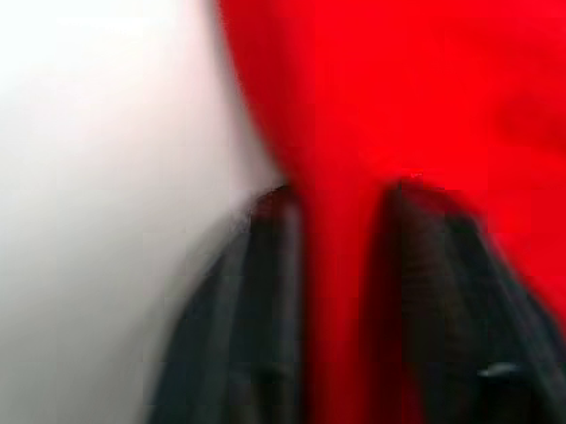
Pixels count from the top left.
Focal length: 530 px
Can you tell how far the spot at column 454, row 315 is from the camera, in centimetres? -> Approximately 6.3 centimetres
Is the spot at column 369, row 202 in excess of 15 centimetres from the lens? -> No
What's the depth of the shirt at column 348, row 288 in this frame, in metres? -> Approximately 0.080 metres
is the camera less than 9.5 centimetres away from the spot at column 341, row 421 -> Yes
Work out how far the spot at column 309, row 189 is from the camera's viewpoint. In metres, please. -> Approximately 0.087 metres
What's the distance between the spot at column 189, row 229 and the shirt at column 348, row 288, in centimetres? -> Approximately 2.8 centimetres
